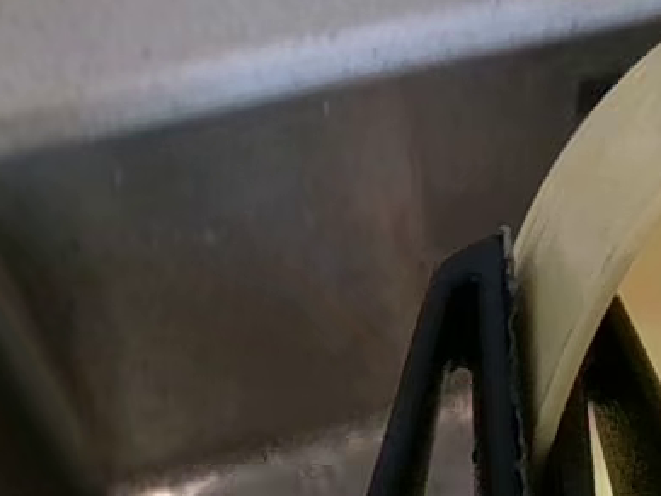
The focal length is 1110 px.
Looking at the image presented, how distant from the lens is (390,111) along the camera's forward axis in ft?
1.243

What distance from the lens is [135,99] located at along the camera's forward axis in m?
0.358

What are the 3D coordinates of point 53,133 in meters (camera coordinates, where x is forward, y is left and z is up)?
(0.350, 0.085, 0.035)

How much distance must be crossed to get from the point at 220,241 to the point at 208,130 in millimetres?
46

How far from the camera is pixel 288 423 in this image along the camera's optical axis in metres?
0.460

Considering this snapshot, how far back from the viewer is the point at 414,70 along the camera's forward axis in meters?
0.373

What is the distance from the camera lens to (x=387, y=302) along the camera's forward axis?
1.424 ft

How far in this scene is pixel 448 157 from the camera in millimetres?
396

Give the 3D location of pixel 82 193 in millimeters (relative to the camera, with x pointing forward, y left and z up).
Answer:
(364, 80, 17)

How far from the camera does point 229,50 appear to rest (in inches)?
14.60

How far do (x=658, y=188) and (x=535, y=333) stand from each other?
0.068ft

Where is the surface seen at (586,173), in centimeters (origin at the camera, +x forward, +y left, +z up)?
(11.8, -2.8, 0.8)

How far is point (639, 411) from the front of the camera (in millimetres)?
104

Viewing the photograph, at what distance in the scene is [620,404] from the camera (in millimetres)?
107

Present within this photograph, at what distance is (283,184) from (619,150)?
10.83 inches
